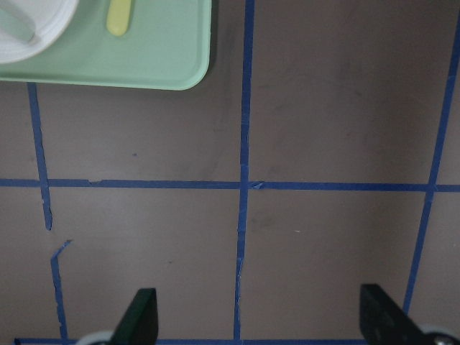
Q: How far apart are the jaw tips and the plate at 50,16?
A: I estimate 35.3 cm.
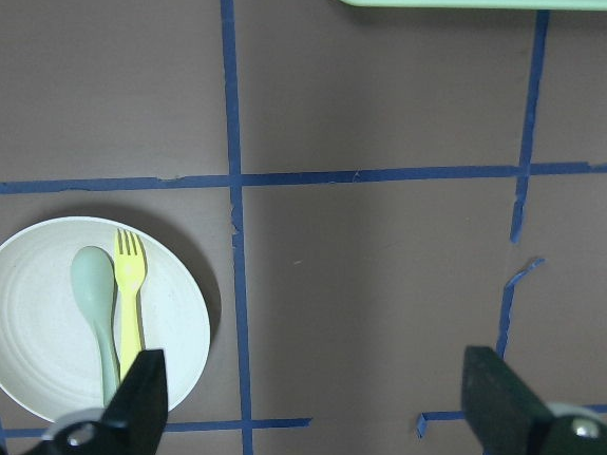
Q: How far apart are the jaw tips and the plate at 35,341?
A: I estimate 37.0 cm.
